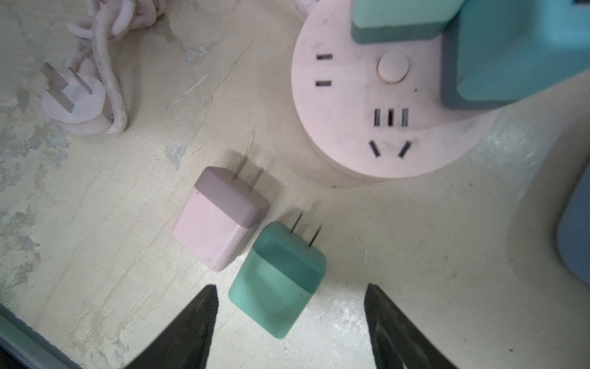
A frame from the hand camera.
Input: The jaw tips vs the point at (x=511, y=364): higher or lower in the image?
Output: Higher.
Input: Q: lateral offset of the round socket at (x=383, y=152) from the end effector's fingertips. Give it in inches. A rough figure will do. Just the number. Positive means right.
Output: 2
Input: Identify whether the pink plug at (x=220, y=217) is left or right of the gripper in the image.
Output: left
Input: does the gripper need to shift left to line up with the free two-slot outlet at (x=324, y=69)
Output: No.
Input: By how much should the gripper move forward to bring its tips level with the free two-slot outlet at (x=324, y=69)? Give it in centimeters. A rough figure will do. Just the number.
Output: 6
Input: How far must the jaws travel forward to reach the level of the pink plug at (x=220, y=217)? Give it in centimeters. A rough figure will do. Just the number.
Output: 3
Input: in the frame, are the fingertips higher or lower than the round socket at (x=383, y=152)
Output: Lower.
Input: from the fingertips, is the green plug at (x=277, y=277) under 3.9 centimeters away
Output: Yes.
